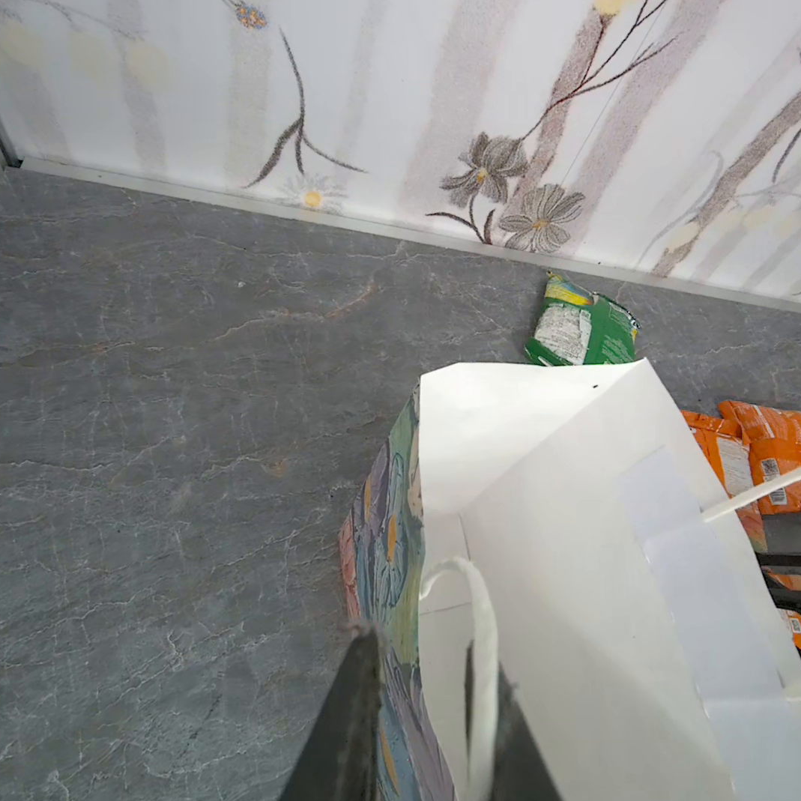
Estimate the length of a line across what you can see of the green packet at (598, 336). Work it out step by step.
Physical size ≈ 11.7 cm
Edges: (539, 316), (634, 349)
Size in the image = √((634 − 539)² + (349 − 316)²) = 101 px
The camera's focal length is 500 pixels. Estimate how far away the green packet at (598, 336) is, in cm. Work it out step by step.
Depth = focal length × physical size ÷ size in the image = 500 × 11.7 ÷ 101 = 57.9 cm
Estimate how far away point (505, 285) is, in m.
0.607
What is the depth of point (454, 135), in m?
0.540
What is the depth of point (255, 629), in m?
0.371
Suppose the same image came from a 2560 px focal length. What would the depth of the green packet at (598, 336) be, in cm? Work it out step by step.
Depth = focal length × physical size ÷ size in the image = 2560 × 11.7 ÷ 101 = 296.6 cm
